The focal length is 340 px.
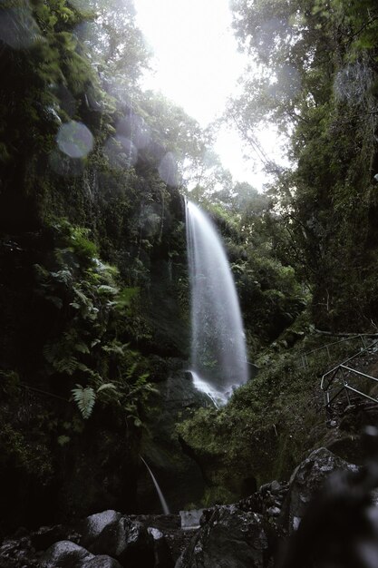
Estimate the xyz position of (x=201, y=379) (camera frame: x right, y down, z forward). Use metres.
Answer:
(0.48, 3.61, 13.01)

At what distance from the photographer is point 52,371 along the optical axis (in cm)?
678

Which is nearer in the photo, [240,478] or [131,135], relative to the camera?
[240,478]

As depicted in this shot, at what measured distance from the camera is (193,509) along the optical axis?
7844 mm

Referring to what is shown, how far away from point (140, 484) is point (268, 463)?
318 cm

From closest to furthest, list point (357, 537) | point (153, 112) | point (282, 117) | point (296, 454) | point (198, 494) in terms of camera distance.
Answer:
point (357, 537) → point (296, 454) → point (198, 494) → point (282, 117) → point (153, 112)

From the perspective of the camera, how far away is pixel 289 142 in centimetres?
1501

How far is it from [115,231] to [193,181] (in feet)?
41.5

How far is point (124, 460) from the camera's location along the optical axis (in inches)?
293

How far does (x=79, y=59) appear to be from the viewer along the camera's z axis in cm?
780

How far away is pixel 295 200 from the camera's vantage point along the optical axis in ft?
40.4

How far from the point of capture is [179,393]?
11328mm

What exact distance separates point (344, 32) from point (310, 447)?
991 cm

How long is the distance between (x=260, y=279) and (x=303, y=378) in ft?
35.4

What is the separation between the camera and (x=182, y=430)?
8.84 meters

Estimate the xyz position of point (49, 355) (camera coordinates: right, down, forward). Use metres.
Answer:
(-2.73, 1.39, 6.73)

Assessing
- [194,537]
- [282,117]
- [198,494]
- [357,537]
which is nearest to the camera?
[357,537]

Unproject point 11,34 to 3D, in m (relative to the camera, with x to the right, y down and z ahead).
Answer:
(-2.80, -3.93, 5.43)

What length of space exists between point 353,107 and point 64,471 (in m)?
10.7

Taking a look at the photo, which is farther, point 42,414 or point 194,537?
point 42,414

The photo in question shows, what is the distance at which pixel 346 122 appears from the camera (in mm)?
9242

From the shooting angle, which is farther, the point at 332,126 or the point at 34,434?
the point at 332,126

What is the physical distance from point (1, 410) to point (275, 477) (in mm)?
4925
